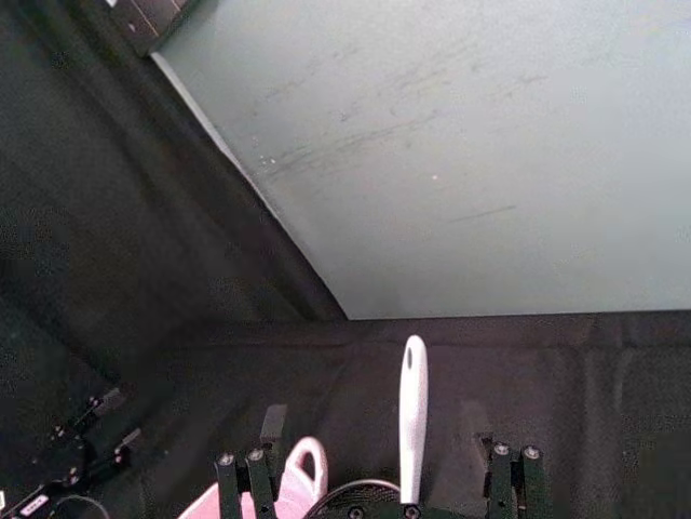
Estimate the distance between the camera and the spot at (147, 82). About 84.0 centimetres.
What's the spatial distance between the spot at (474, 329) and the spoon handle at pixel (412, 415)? Roughly 27.3 centimetres in a straight line.
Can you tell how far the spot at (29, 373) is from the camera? It's roughly 78.7 centimetres from the lens.
